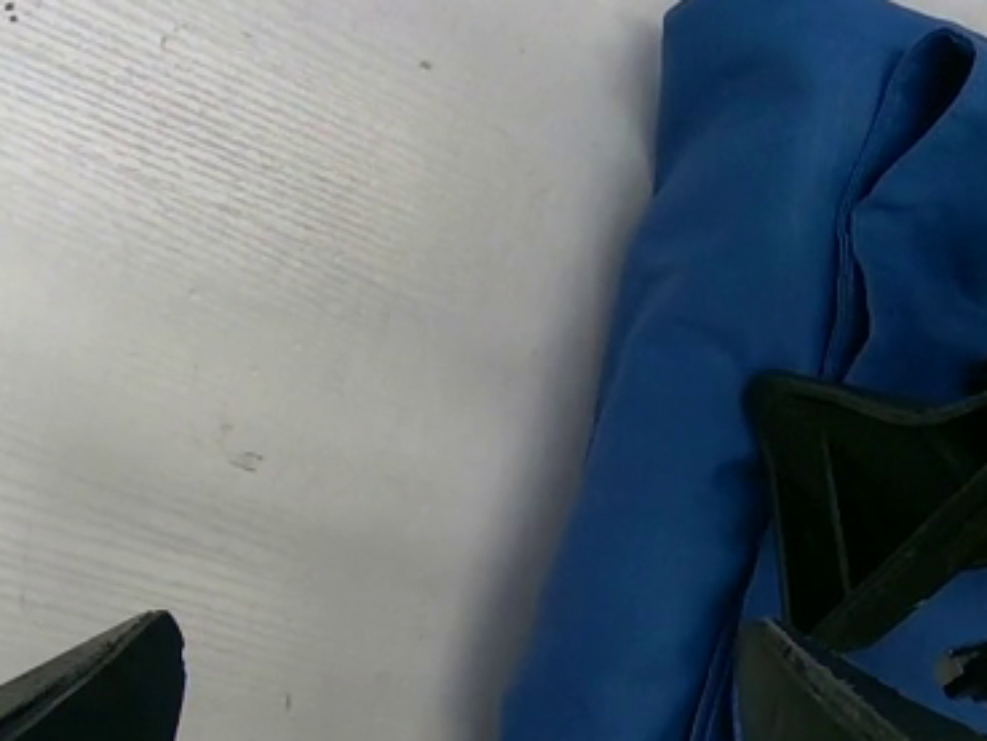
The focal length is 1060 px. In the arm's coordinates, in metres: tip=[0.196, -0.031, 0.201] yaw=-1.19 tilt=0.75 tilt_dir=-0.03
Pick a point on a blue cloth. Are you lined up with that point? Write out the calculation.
Blue cloth: pixel (897, 201)
Going straight down, the gripper lands at: (273, 449)
Error right in the picture ≈ 0.147 m
Error up in the picture ≈ 0.071 m
Picture right, in the arm's axes = (cos(yaw), sin(yaw)) = (cos(-1.19), sin(-1.19)) = (0.372, -0.928)
Picture up, in the arm's axes = (-sin(yaw), cos(yaw)) = (0.928, 0.372)
Move = error right * picture right + error up * picture up = 0.147 * (0.372, -0.928) + 0.071 * (0.928, 0.372) = (0.121, -0.110) m
New position = tip + move = (0.196, -0.031) + (0.121, -0.110) = (0.317, -0.141) m
Length of the move = sqrt(0.121^2 + (-0.110)^2) = 0.164 m
Lined up (within 0.02 m)? 0.164 >= 0.02, so no
